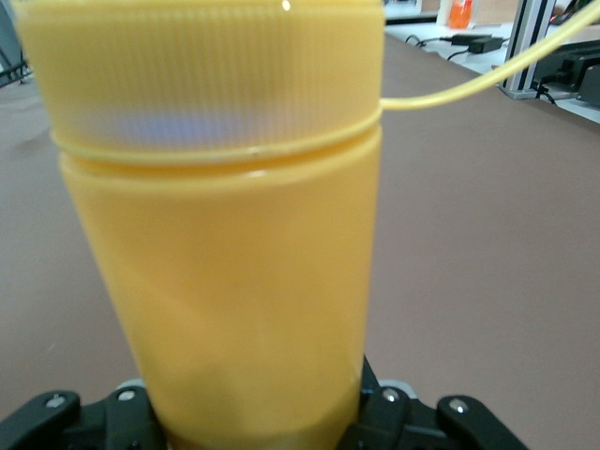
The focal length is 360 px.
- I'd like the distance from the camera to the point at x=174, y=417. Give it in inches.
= 3.6
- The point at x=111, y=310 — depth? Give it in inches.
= 10.2
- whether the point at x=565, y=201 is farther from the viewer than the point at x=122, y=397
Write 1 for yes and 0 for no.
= 1
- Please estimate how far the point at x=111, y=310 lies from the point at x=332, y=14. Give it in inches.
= 10.5
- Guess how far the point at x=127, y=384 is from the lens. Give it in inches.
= 4.7
